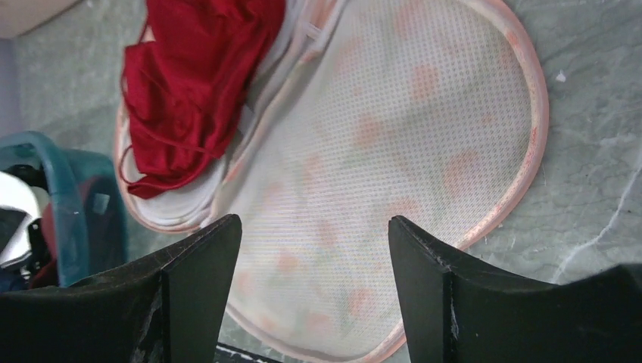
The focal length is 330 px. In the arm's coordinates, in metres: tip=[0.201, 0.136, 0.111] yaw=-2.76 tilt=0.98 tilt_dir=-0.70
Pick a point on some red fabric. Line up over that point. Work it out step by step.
Red fabric: pixel (188, 72)
Going straight down, the gripper lands at: (397, 202)
Offset right in the image: about -0.162 m
Offset up in the image: about 0.103 m
Image right, in the arm's axes = (cos(yaw), sin(yaw)) = (cos(-2.76), sin(-2.76)) = (-0.928, -0.372)
Image up, in the arm's axes = (-sin(yaw), cos(yaw)) = (0.372, -0.928)
Move = offset right * image right + offset up * image up = -0.162 * (-0.928, -0.372) + 0.103 * (0.372, -0.928) = (0.189, -0.035) m
New position = tip + move = (0.201, 0.136) + (0.189, -0.035) = (0.390, 0.101) m
Distance to move = sqrt(0.189^2 + (-0.035)^2) = 0.192 m
Lined up before the move (within 0.02 m)? 0.192 >= 0.02, so no
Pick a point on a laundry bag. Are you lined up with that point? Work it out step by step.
Laundry bag: pixel (402, 128)
Going straight down, the gripper lands at: (397, 202)
Offset right in the image: about 0.003 m
Offset up in the image: about 0.051 m
Image right, in the arm's axes = (cos(yaw), sin(yaw)) = (cos(-2.76), sin(-2.76)) = (-0.928, -0.372)
Image up, in the arm's axes = (-sin(yaw), cos(yaw)) = (0.372, -0.928)
Move = offset right * image right + offset up * image up = 0.003 * (-0.928, -0.372) + 0.051 * (0.372, -0.928) = (0.016, -0.048) m
New position = tip + move = (0.201, 0.136) + (0.016, -0.048) = (0.217, 0.088) m
Distance to move = sqrt(0.016^2 + (-0.048)^2) = 0.051 m
Lined up (within 0.02 m)? 0.051 >= 0.02, so no
